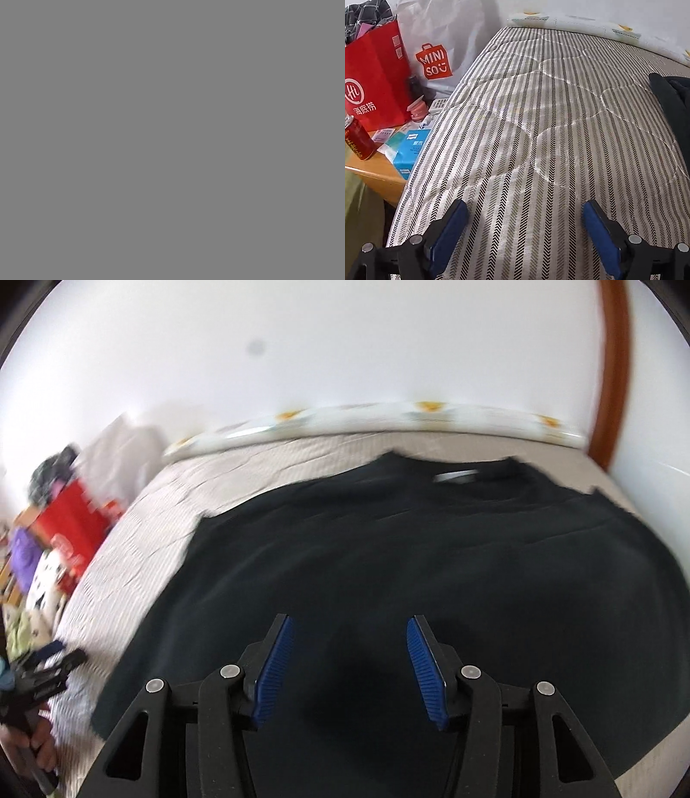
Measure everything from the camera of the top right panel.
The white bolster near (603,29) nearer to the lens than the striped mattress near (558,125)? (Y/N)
N.

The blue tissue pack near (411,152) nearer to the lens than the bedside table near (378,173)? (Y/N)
Y.

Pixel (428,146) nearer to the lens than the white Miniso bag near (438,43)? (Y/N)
Y.

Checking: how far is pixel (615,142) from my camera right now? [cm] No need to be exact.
~15 cm.

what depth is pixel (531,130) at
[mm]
~161 mm.

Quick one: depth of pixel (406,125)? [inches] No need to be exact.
~16 in.

